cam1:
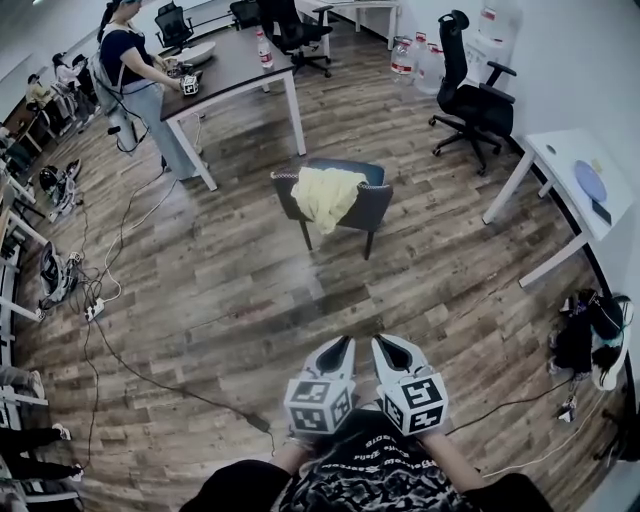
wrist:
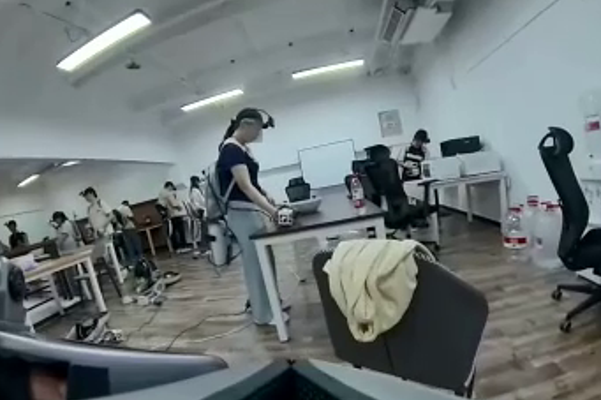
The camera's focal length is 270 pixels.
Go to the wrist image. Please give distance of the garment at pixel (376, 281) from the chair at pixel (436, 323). about 17.9 centimetres
